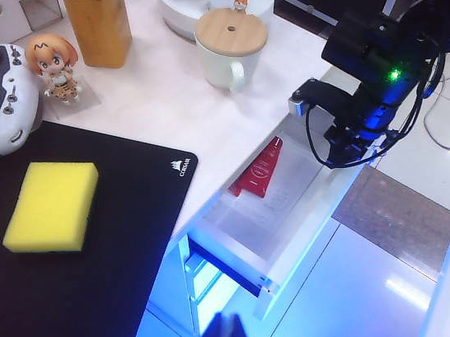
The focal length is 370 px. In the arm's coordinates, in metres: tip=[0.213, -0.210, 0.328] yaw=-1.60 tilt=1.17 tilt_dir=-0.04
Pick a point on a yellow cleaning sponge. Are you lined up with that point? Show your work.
Yellow cleaning sponge: at (50, 206)
Spot straight below the gripper: below the picture
Offset right in the picture ≈ -0.206 m
Offset up in the picture ≈ 0.181 m
Picture right, in the arm's axes = (cos(yaw), sin(yaw)) = (cos(-1.60), sin(-1.60)) = (-0.029, -1.000)
Picture up, in the arm's axes = (-sin(yaw), cos(yaw)) = (1.000, -0.029)
Move = offset right × picture right + offset up × picture up = -0.206 × (-0.029, -1.000) + 0.181 × (1.000, -0.029) = (0.187, 0.201) m
New position = tip + move = (0.213, -0.210) + (0.187, 0.201) = (0.400, -0.009) m
Distance to move = √(0.187² + 0.201²) = 0.275 m
Lined up (within 0.02 m)? 0.275 ≥ 0.02, so no
